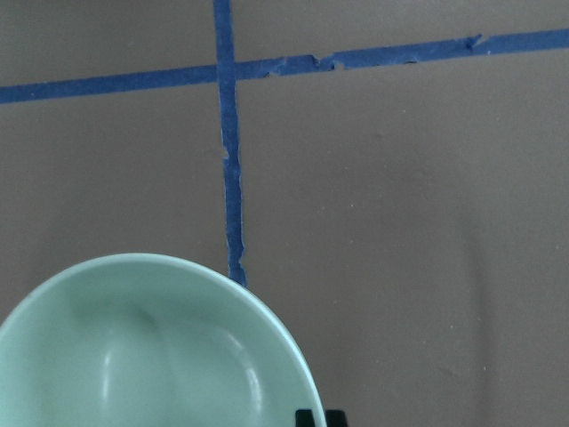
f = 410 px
* **depth at the spot at pixel (55, 351) (centimetres):** 18
* **nearer to lens (the spot at pixel (58, 355) / the spot at pixel (241, 152)):** spot at pixel (58, 355)
* **Distance (the spot at pixel (58, 355), the spot at pixel (139, 79)) (centimetres):** 15
* **range the spot at pixel (241, 152) to the spot at pixel (55, 351) (centimetres):** 13
* **the spot at pixel (162, 132) camera range (centimetres):** 23
* **depth reading for the spot at pixel (222, 109) (centimetres):** 23
* **measured depth of the spot at pixel (320, 215) (centimetres):** 22
